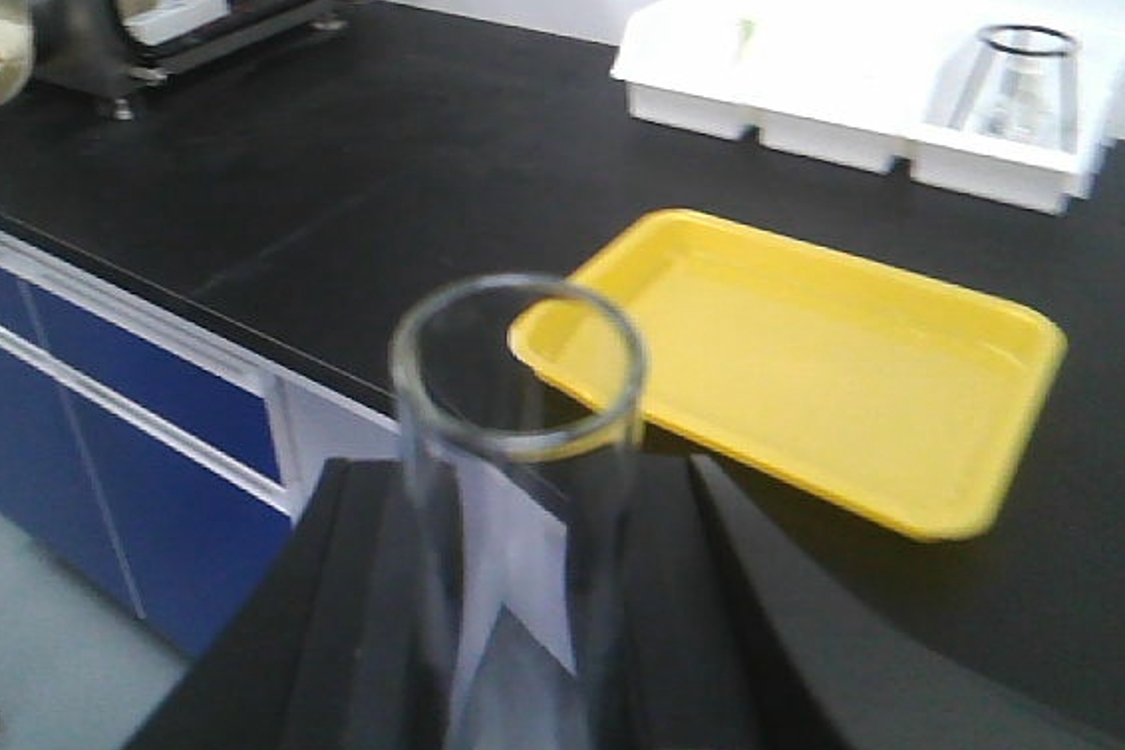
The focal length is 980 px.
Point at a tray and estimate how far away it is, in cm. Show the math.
Location: (881, 386)
Edges: (587, 263), (1023, 445)
Size in the image = √((1023 - 587)² + (445 - 263)²) = 472 px
Physical size ≈ 33.8 cm
Distance = focal length · physical size / size in the image = 980 · 33.8 / 472 = 70.2 cm
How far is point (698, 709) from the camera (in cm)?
8.4
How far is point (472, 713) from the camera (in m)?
0.100
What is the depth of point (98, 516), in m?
1.271
